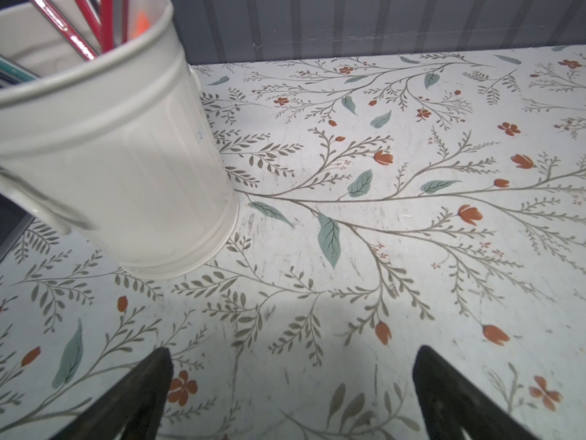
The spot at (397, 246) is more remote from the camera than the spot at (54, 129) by 8.3 cm.
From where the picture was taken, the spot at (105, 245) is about 12.9 cm away.
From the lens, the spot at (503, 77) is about 26.4 cm away.
